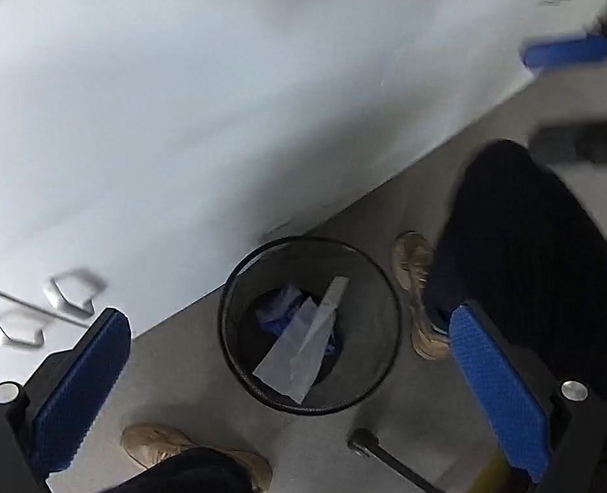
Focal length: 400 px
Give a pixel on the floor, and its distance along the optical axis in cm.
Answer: (188, 365), 74.7cm
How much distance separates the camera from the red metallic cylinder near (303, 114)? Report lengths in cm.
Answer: I can't spot any red metallic cylinder.
